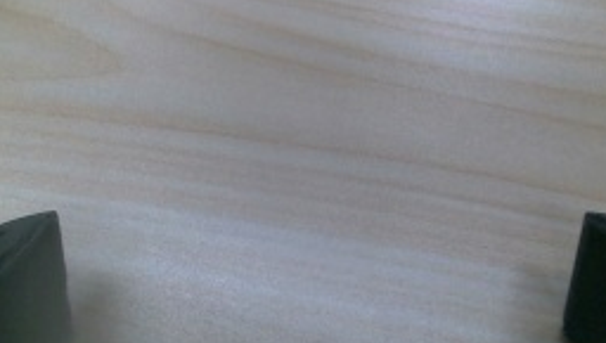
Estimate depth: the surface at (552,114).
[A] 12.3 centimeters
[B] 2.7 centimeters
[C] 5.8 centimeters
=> A
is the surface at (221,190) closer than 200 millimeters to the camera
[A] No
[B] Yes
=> B
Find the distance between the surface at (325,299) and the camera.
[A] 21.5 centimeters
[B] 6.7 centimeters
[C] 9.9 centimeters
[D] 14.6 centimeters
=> C
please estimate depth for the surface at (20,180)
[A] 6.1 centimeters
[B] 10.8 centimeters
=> B
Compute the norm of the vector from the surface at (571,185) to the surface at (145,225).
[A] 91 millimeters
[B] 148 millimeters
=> A
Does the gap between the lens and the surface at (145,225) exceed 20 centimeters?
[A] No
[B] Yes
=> A
